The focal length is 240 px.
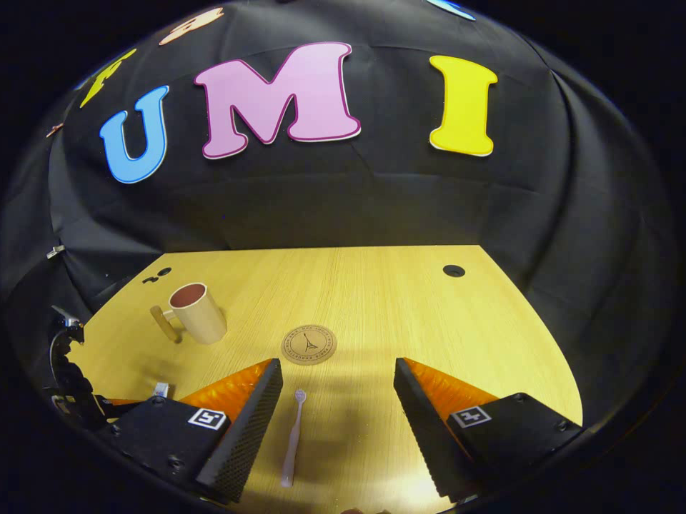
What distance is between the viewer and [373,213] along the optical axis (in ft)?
1.818

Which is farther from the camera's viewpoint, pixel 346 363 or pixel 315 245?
pixel 315 245

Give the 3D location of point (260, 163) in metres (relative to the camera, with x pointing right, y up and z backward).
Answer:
(-0.185, 0.245, -0.463)

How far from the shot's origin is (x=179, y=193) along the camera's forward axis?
49.9 centimetres

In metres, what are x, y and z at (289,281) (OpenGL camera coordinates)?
(-0.122, -0.064, -0.509)

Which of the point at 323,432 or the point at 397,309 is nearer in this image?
the point at 323,432

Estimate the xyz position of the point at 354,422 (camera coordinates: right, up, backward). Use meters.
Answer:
(0.019, -0.230, -0.213)

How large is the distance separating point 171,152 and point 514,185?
2.910ft

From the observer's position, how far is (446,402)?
0.269 ft

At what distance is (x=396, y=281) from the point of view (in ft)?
1.579

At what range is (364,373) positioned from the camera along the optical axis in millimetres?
286

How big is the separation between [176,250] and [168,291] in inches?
10.60

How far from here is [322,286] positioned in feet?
1.593

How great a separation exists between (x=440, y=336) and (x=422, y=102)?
517 mm

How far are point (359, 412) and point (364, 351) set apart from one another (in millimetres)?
113

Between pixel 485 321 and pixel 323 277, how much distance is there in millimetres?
359

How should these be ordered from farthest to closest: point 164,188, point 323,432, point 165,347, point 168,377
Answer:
point 164,188 > point 165,347 > point 168,377 > point 323,432

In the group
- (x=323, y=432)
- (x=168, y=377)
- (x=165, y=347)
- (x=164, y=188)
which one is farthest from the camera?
(x=164, y=188)

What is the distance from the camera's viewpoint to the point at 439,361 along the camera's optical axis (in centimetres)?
28.7

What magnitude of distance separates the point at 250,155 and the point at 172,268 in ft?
1.537

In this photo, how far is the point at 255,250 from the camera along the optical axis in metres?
0.660

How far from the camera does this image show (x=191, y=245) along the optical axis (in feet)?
2.100

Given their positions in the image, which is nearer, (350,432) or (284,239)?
(350,432)
